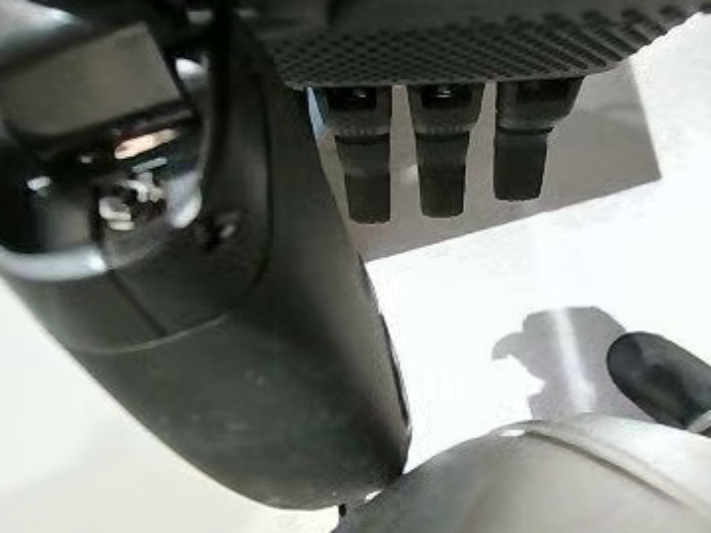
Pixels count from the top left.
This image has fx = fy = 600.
The distance between the lens and the spot at (28, 256) is 5.3cm.
The estimated depth of the spot at (375, 415) from the camera is 8.3cm.
The range offset of the spot at (668, 264) beyond the spot at (262, 341) is 52.9cm.
Between the spot at (317, 228) and the spot at (618, 351), the one more in the foreground is the spot at (317, 228).
From where the picture was taken, the spot at (131, 395) is about 6.4cm away.
